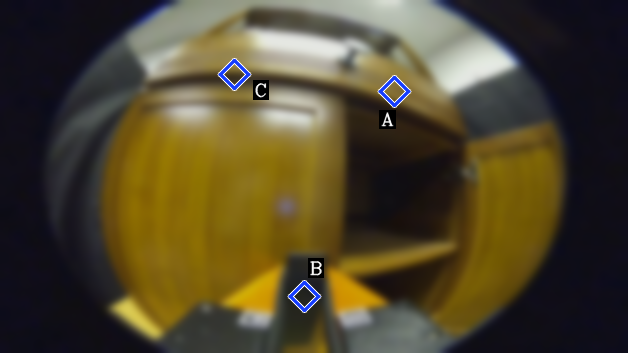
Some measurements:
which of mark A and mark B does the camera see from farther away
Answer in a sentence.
My answer is mark A.
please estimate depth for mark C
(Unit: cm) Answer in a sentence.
Its depth is about 15 cm.
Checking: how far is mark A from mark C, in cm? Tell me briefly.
Roughly 22 cm in a straight line.
